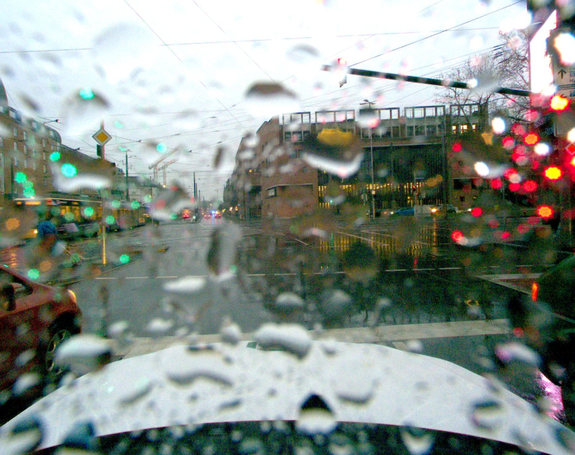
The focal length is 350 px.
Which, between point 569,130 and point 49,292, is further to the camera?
point 569,130

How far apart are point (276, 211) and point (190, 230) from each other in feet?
61.9

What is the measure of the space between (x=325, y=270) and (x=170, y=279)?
146 inches

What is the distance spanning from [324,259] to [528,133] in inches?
376

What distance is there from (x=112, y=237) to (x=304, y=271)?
6.44 metres

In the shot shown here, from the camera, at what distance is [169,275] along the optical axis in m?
8.17

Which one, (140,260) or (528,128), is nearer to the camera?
(140,260)

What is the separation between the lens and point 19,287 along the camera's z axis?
99.2 inches

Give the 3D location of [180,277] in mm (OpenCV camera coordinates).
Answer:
(-2456, 1129, 7937)

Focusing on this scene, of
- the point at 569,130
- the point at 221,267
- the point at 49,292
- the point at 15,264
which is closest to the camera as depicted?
the point at 15,264

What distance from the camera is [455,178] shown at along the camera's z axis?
66.1 meters

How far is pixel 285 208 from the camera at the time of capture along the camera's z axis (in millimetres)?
67144

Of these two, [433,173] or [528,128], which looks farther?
[433,173]

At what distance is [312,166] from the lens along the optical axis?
218ft

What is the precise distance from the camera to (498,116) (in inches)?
542

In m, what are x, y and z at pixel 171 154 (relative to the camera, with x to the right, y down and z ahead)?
(-3.87, -2.39, 11.23)

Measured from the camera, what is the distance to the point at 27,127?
9.45 m

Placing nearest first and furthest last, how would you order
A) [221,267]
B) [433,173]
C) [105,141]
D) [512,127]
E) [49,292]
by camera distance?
[49,292], [221,267], [105,141], [512,127], [433,173]

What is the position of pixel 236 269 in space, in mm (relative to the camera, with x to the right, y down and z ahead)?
(-1323, 1056, 8938)

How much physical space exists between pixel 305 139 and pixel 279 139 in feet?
16.5

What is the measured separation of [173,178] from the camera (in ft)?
37.5

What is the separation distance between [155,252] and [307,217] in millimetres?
54186

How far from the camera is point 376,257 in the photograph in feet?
140
